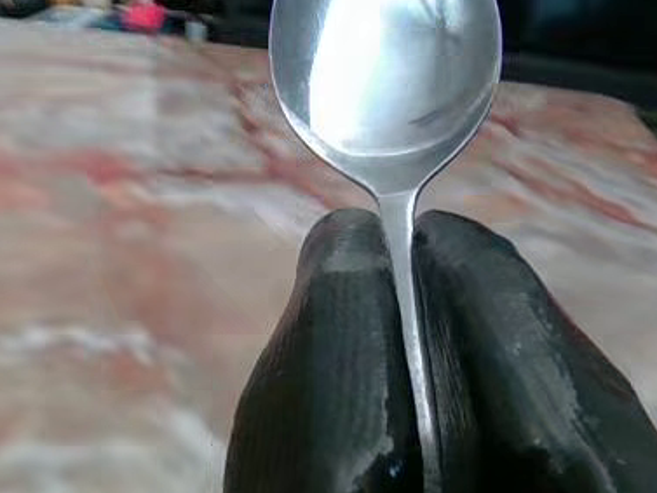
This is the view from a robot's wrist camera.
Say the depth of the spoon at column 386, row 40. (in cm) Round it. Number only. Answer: 12
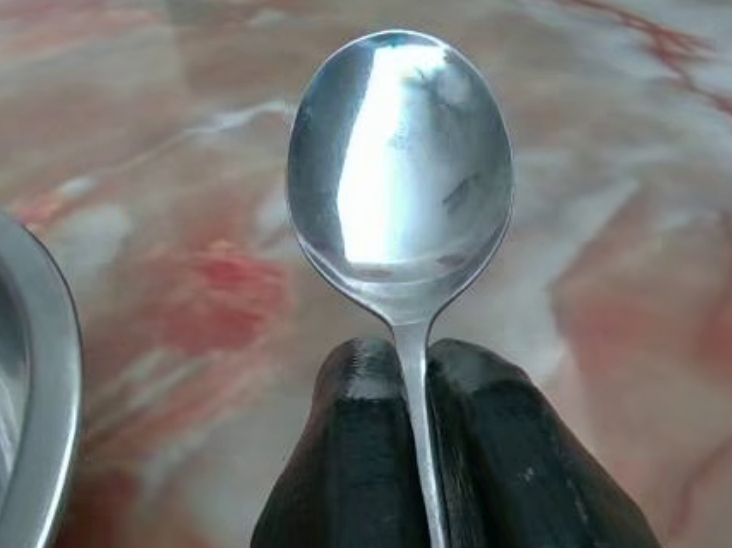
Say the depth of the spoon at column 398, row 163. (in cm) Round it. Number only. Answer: 12
